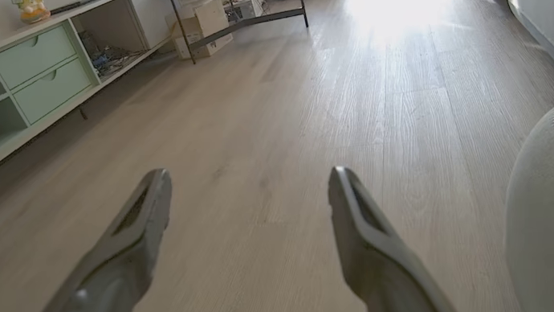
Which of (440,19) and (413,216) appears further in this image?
(440,19)

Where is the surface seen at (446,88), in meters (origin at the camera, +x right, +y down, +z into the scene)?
(0.508, -0.203, 1.232)

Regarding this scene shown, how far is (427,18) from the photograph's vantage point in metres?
1.825

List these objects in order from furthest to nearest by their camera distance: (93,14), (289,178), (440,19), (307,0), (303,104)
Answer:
1. (307,0)
2. (93,14)
3. (440,19)
4. (303,104)
5. (289,178)

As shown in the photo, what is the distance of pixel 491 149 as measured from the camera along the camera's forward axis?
939 millimetres

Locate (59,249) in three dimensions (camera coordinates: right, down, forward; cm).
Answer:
(-58.5, 25.3, 106.4)

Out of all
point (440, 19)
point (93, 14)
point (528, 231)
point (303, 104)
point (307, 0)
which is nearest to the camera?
point (528, 231)

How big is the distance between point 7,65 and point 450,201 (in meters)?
1.523

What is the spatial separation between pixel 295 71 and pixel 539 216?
1385 mm

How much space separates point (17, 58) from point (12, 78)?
0.277ft

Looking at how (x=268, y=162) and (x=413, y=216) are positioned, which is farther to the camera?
(x=268, y=162)

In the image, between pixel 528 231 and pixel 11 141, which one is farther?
pixel 11 141

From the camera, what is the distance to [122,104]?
201.3 cm

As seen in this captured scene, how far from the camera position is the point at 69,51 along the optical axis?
5.444 feet

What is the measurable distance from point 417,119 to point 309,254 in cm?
53.8

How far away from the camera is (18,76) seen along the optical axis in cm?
143.9

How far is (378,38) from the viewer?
1.799m

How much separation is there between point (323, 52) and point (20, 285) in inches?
56.81

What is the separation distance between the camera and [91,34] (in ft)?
7.118

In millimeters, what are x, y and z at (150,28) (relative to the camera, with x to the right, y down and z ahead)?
(-714, -717, 2161)

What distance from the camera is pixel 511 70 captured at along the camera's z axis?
3.985ft

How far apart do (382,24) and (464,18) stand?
374 millimetres

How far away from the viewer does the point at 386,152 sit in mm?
1039
